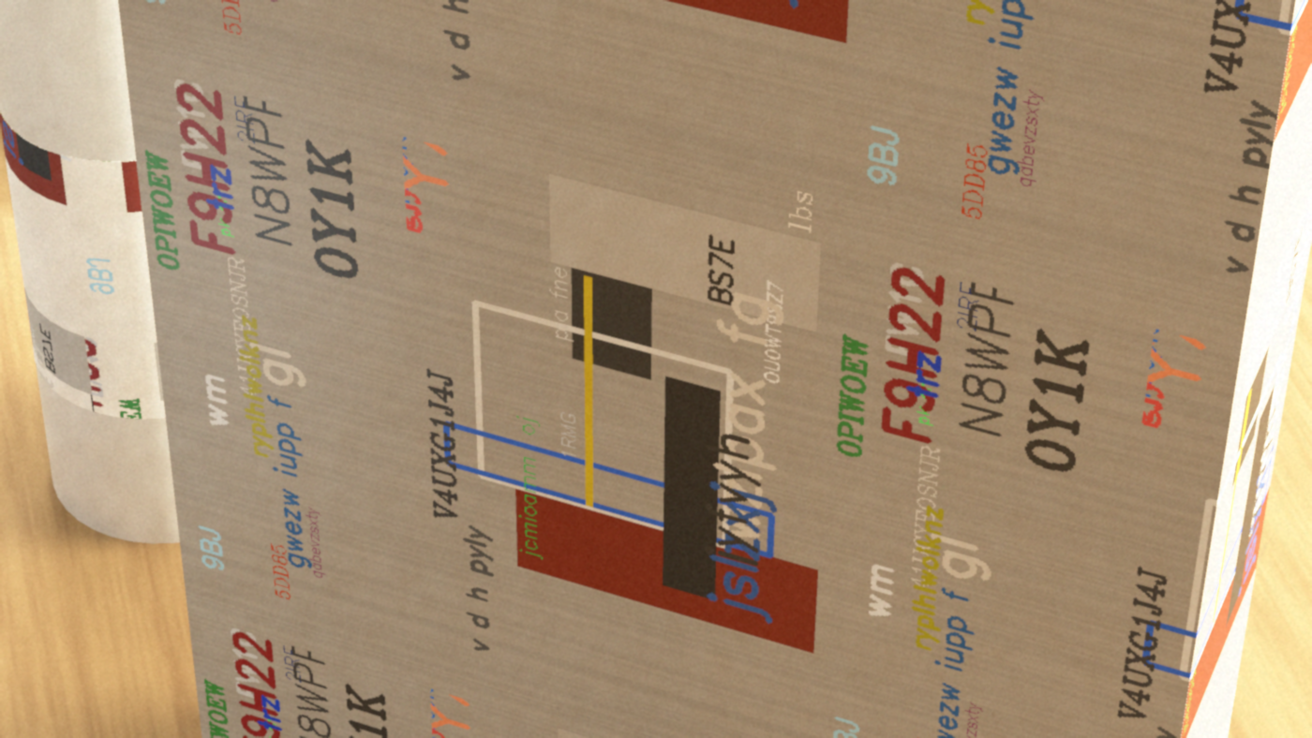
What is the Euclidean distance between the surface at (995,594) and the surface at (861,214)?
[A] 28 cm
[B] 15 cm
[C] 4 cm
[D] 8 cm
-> [D]
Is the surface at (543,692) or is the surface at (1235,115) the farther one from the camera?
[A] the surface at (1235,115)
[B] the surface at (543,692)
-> [B]
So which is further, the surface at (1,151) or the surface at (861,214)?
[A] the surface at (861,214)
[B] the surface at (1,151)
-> [B]
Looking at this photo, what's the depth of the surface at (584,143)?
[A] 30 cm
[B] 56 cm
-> [B]
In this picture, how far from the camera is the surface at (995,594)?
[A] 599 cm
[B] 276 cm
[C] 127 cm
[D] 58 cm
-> [D]
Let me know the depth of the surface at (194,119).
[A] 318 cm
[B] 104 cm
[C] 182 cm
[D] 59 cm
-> [D]
